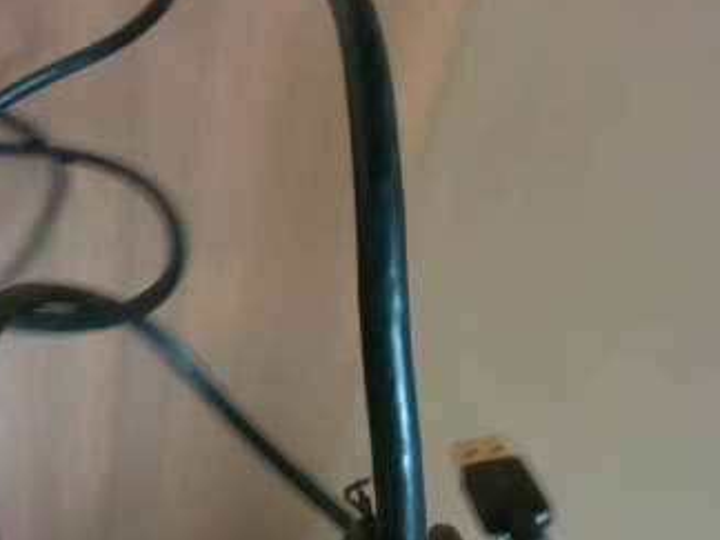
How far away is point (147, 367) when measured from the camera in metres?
0.502

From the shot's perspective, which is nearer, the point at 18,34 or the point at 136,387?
the point at 18,34

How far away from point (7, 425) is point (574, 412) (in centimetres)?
36.8

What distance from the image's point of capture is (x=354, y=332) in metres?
0.647

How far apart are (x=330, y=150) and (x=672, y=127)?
0.721ft

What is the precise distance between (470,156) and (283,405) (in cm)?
27.7

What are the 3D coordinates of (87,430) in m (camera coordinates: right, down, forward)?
(-0.185, 0.109, 0.498)

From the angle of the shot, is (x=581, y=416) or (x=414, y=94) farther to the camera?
(x=414, y=94)

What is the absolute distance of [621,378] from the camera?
45.8 cm

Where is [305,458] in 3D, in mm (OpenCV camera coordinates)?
(-54, 189, 719)

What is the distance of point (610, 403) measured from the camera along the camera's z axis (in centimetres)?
46.8

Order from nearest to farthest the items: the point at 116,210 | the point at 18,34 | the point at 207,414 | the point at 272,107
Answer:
the point at 18,34
the point at 116,210
the point at 272,107
the point at 207,414

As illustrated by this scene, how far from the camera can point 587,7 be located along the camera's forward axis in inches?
16.77

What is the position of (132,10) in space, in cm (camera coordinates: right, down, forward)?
(-10.8, -12.4, 35.8)

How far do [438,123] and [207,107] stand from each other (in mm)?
185

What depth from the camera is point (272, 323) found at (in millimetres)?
564

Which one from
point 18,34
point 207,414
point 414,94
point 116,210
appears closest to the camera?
point 18,34

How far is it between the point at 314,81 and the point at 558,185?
0.169 metres

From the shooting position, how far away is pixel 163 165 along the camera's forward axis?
42.0cm

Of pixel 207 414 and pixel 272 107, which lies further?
pixel 207 414

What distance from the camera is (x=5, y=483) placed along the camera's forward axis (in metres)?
0.477

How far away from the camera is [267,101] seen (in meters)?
0.442

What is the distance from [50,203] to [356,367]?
1.177 ft
